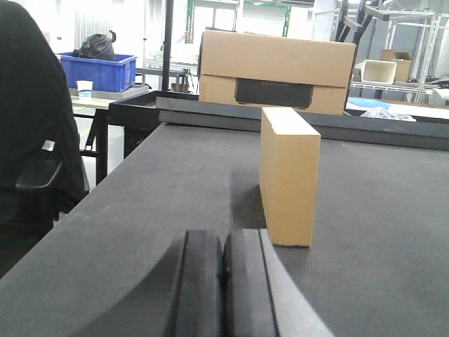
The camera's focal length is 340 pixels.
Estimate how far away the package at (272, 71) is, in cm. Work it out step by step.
Actual size ≈ 45.9 cm
Opposite edges: (200, 65), (348, 79)
Apparent size = √((348 − 200)² + (79 − 65)²) = 149 px
Depth = focal length × actual size / apparent size = 340 × 45.9 / 149 = 104.7 cm
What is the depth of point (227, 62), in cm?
104.9
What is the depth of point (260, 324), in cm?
7.3
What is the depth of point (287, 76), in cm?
106.4
